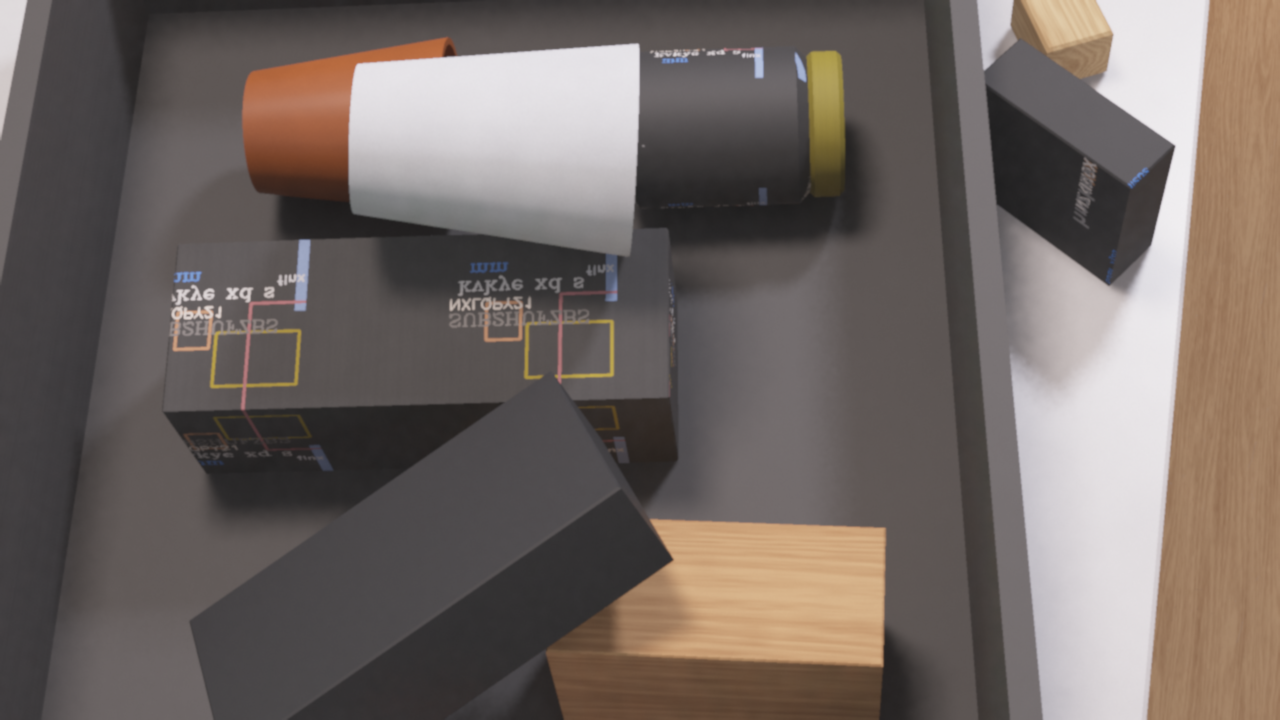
- What's the spatial distance between the jar near 739,127 and the box near 436,577?
- 271 mm
- Can you tell me which is farther away, the box near 436,577 or the point at 658,463?
- the point at 658,463
- Please determine whether the point at 1159,683 is closer to the camera than the point at 675,545.
- no
- How far from the camera would you say the jar near 739,127 is?
- 936 mm
- Using depth, how far is the point at 565,354 from the point at 252,184?
- 222 mm
- What's the depth of the point at 252,184 in this frame?
- 1016 mm
- Is the point at 481,31 more than 1800 mm from where the picture was taken?
- no
